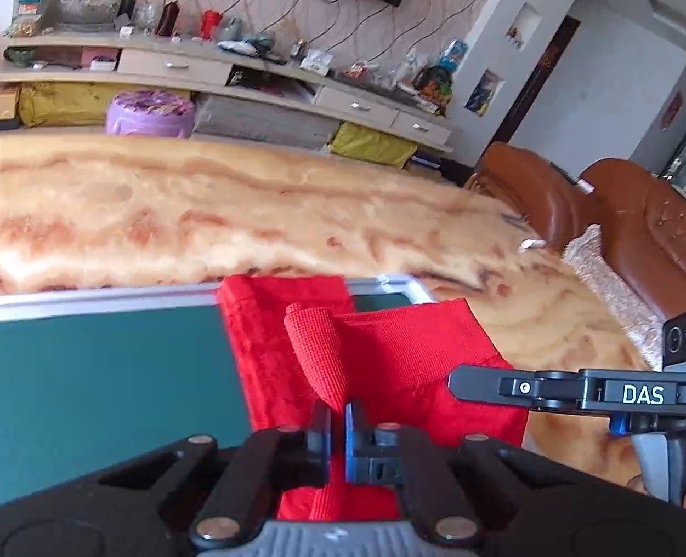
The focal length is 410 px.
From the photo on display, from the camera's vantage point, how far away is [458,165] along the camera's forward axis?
2699mm

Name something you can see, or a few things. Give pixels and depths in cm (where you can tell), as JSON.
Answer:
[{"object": "green mat", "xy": [60, 396], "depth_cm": 17.2}, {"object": "cluttered white TV cabinet", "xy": [225, 73], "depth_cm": 149.4}, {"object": "marble table", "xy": [170, 216], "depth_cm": 34.6}, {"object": "red knitted garment", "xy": [389, 369]}]

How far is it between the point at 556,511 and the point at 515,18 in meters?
3.037

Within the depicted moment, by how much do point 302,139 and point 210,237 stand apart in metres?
1.675

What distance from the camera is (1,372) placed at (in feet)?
0.528

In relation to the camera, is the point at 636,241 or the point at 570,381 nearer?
the point at 570,381

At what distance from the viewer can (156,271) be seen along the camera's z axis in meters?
0.288

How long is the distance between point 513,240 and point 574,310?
17.8 centimetres

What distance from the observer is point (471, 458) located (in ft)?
0.260

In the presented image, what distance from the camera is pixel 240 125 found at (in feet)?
5.522

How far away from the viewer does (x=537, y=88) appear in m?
3.598

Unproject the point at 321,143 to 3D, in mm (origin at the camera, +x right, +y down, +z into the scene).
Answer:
(-105, -675, 1967)

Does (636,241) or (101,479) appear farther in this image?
(636,241)

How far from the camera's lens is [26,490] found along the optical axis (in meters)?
0.127

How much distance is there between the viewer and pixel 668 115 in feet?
9.497

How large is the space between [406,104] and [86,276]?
206.4 cm

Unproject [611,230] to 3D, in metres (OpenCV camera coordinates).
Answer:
(1.243, -0.243, 1.598)

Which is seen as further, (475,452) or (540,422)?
(540,422)
